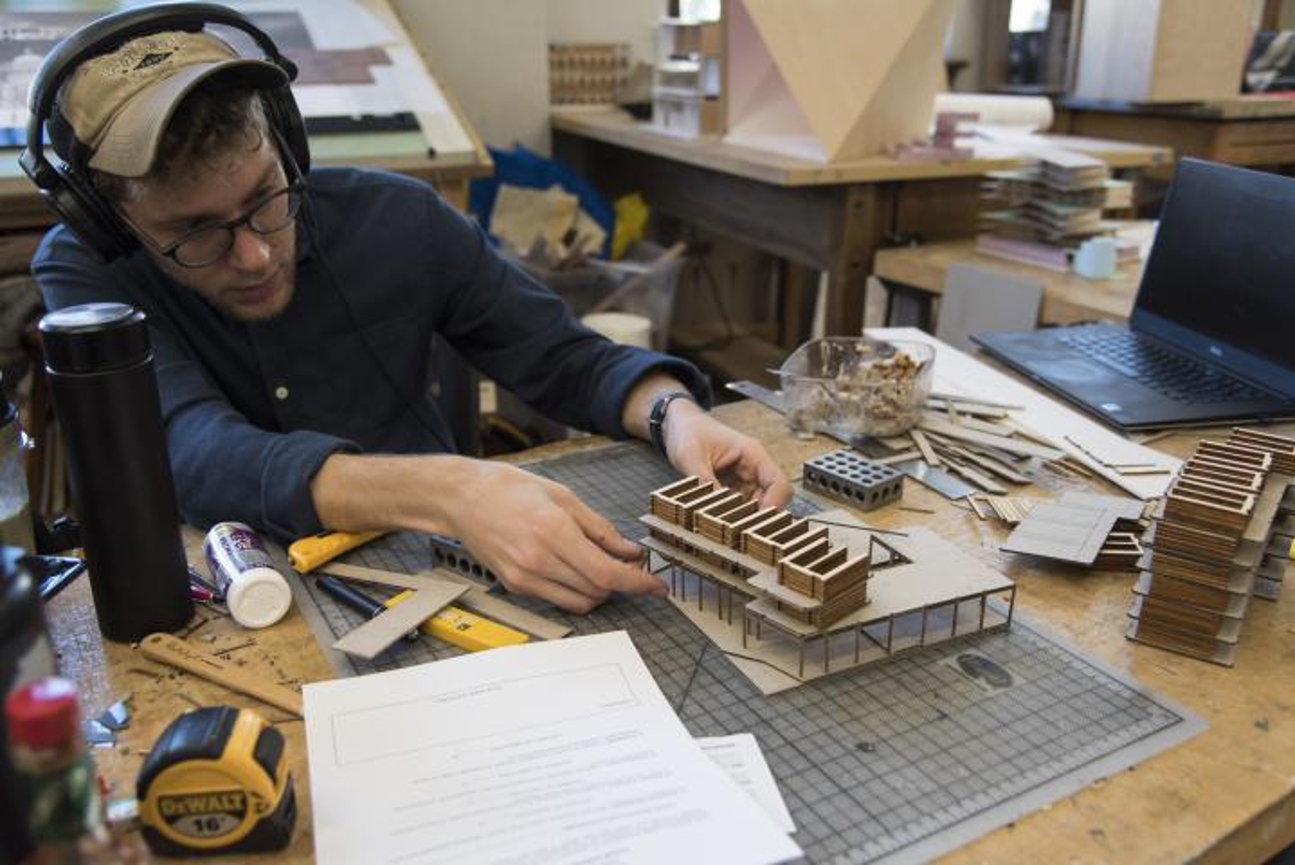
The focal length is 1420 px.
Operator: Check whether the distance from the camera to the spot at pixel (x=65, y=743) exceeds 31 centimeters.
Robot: Yes
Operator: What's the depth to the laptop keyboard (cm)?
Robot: Close to 150.8 centimeters.
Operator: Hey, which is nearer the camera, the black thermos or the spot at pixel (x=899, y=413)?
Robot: the black thermos
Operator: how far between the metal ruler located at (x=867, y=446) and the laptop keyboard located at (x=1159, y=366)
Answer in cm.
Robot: Just about 37.6 centimeters.
